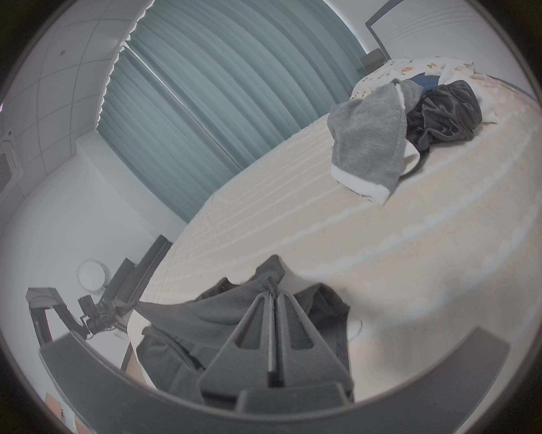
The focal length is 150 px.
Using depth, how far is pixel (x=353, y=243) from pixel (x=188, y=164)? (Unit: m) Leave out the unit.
1.986

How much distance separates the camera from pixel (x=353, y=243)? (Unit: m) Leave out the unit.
0.169

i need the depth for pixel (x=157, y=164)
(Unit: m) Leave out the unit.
1.651

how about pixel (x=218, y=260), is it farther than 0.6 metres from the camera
No.

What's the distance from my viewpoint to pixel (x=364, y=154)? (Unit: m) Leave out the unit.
0.189

